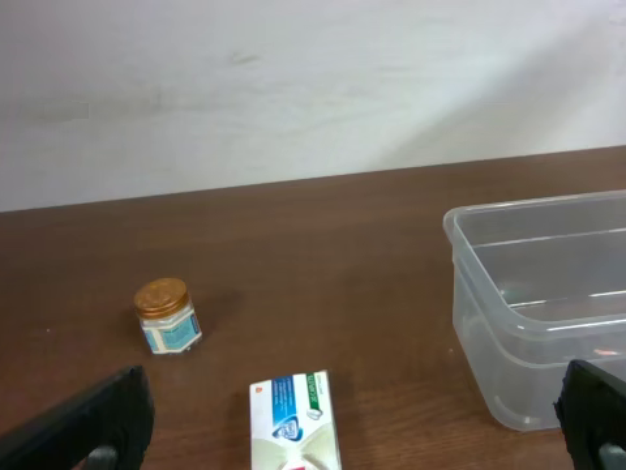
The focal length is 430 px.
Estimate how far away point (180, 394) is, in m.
0.302
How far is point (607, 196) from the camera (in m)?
0.306
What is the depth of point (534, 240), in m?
0.316
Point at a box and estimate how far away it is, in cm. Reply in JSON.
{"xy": [294, 419], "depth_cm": 25.1}
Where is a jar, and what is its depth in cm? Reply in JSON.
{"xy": [166, 312], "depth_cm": 31.7}
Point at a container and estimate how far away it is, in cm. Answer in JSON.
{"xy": [600, 276], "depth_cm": 34.2}
